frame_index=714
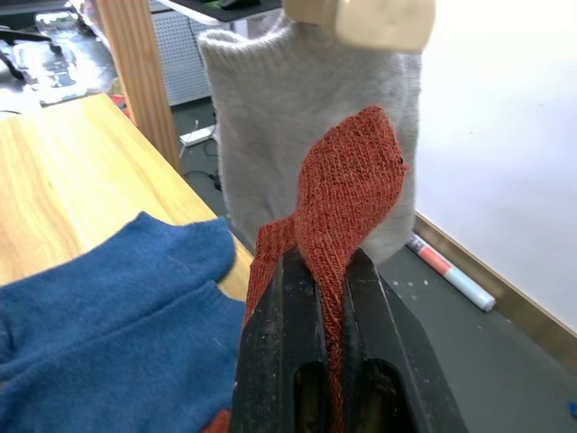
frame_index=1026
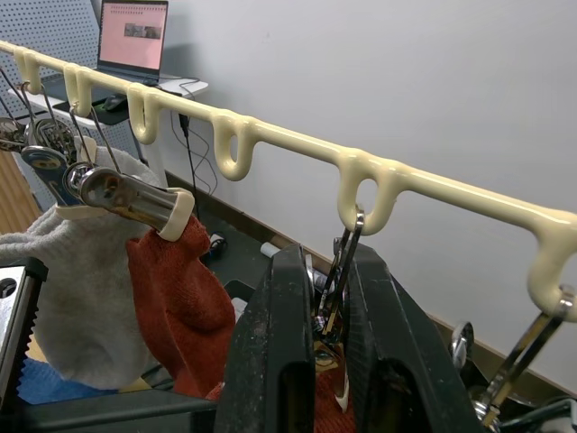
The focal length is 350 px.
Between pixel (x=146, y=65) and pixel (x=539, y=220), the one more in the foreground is pixel (x=539, y=220).
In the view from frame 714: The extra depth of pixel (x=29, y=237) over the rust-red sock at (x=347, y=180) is 19.3 centimeters.
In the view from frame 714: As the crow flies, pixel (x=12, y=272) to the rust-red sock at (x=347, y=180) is 27.6 centimeters.
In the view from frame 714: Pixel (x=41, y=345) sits 19.9 centimeters from the camera.
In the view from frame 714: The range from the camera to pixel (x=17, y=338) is 20.0 centimeters.
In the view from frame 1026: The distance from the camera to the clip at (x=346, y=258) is 8.4 centimeters.
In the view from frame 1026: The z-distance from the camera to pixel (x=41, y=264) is 12.0 centimeters.
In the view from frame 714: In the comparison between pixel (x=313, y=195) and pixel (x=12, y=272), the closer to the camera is pixel (x=313, y=195).
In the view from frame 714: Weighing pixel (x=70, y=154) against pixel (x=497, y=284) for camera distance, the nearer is pixel (x=70, y=154).
